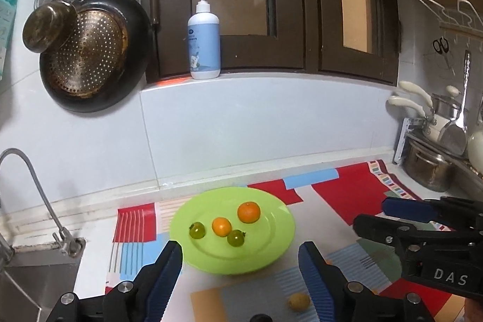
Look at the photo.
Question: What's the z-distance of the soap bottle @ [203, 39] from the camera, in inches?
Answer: Roughly 12.4 in.

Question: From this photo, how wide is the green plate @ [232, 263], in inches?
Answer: Roughly 8.6 in.

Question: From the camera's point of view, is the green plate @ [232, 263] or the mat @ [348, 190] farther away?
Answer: The mat.

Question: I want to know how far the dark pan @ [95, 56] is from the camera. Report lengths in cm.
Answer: Roughly 23.6 cm.

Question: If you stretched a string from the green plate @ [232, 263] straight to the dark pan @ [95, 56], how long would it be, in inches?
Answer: Roughly 15.6 in.

